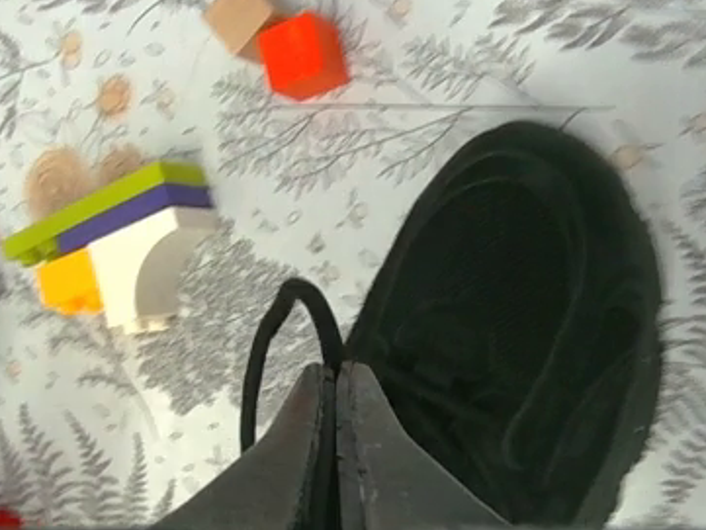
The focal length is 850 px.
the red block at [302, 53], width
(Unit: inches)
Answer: around 1.2 inches
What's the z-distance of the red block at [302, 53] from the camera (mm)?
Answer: around 329 millimetres
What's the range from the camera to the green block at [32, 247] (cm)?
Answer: around 37.9 centimetres
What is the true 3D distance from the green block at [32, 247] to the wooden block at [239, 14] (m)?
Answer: around 0.140 metres
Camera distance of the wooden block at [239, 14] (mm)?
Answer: around 341 millimetres
